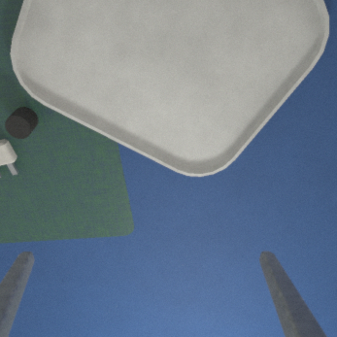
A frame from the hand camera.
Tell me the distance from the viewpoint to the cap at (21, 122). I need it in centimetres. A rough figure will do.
31 centimetres

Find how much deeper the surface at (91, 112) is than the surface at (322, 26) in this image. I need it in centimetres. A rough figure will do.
4 centimetres

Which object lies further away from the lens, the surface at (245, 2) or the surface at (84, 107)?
the surface at (84, 107)

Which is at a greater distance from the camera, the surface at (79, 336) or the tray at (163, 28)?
the surface at (79, 336)

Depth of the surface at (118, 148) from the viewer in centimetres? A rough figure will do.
35 centimetres

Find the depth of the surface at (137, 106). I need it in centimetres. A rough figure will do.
32 centimetres

